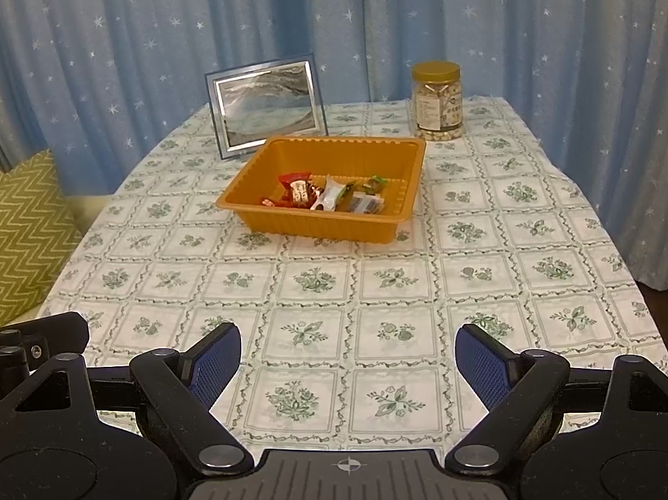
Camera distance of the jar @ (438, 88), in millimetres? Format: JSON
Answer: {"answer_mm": 763}
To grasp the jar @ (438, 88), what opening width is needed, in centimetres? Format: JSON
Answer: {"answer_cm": 9.1}
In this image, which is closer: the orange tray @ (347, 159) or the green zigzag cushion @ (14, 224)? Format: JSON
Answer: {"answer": "orange tray"}
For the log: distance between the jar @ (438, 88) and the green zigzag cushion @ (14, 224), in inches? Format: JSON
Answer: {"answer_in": 43.9}
